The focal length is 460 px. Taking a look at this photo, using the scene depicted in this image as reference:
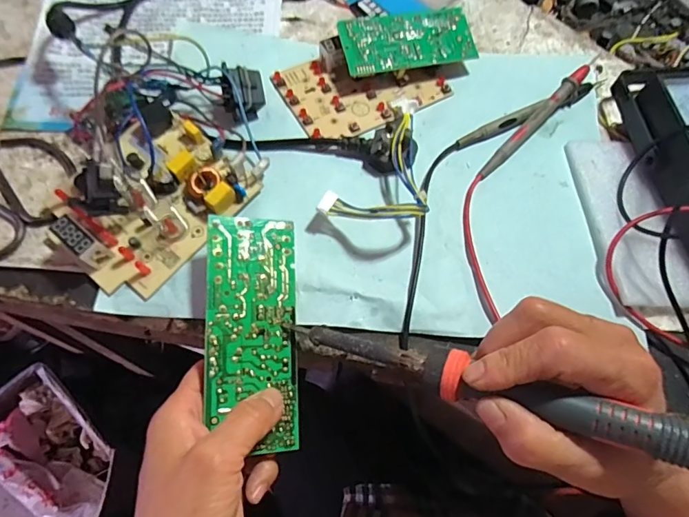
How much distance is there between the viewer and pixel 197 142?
33.2 cm

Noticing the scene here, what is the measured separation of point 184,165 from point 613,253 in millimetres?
296

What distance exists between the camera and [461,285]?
304 millimetres

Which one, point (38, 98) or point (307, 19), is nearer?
point (38, 98)

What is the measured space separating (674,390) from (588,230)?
115 mm

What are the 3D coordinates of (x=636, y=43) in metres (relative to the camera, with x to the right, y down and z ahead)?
(0.260, -0.191, 0.406)

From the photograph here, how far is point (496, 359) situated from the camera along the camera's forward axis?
213 mm

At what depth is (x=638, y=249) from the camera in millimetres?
308

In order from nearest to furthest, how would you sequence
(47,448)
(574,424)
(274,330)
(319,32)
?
1. (574,424)
2. (274,330)
3. (319,32)
4. (47,448)

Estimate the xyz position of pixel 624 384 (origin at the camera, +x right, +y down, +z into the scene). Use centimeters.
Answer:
(12.4, 5.6, 20.1)

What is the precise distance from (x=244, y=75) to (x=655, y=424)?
0.330 metres

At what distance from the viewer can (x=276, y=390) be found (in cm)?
26.8

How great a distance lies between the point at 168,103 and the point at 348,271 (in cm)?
19.1

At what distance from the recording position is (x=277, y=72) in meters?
0.378

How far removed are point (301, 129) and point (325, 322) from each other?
0.158 m

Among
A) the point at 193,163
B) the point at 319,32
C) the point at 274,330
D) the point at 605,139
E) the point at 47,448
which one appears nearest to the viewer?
the point at 274,330

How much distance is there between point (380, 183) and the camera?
34.2 cm

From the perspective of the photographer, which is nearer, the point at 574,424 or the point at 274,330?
the point at 574,424

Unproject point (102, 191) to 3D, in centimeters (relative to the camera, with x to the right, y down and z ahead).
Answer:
(-15.0, -4.2, 28.3)

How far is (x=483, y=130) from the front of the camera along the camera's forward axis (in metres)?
0.353

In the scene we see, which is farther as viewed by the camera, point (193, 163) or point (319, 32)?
point (319, 32)

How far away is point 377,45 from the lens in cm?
36.3

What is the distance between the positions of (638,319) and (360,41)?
0.284 meters
